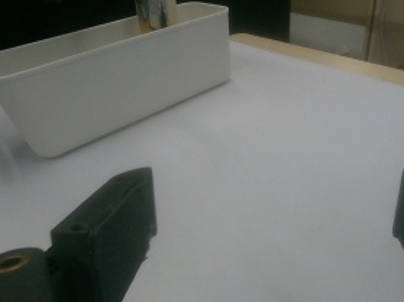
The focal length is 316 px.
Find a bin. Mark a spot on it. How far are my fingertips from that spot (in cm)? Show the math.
Where the fingertips would meet: at (270, 181), depth ≈ 11.2 cm
Bin: at (105, 69), depth ≈ 32.5 cm
Forward = object depth - fingertip depth = 32.5 - 11.2 = 21.3 cm
Right of the fingertips ≈ -15.4 cm
Down from the fingertips ≈ -10.3 cm
Total distance = √(forward² + right² + down²) = √(21.3² + (-15.4)² + (-10.3)²) = 28.2 cm
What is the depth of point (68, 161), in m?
0.327
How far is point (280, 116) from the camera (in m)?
0.364
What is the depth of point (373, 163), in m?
0.285
